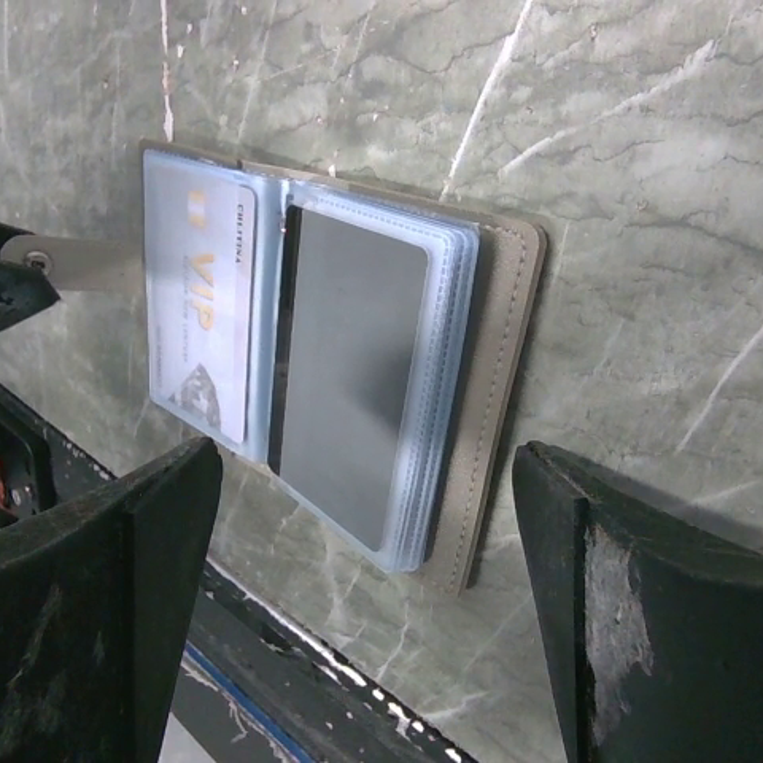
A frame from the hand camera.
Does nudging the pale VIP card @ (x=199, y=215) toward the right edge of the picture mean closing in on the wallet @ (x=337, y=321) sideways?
yes
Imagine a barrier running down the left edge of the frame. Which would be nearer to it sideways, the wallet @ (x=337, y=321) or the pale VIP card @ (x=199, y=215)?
the pale VIP card
